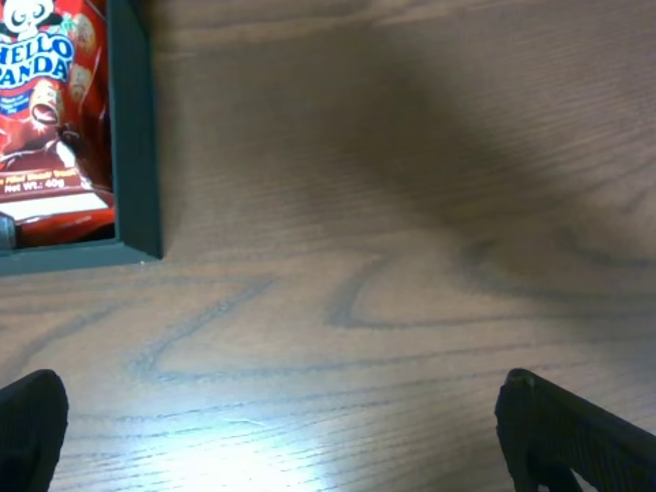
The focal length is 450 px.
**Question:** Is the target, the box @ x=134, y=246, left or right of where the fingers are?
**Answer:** Left, no doubt.

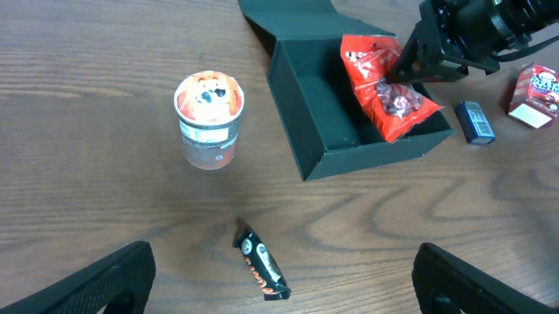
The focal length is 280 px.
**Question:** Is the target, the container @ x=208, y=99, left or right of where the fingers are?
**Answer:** Left, no doubt.

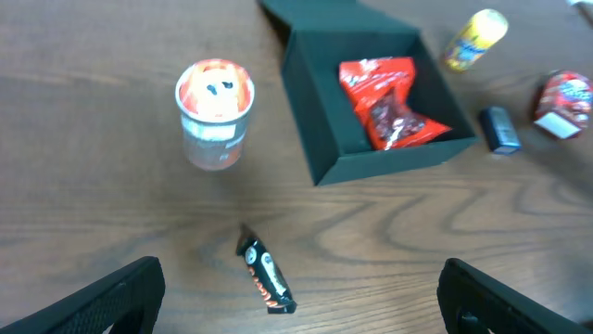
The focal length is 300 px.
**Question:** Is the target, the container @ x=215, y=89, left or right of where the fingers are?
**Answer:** Left, no doubt.

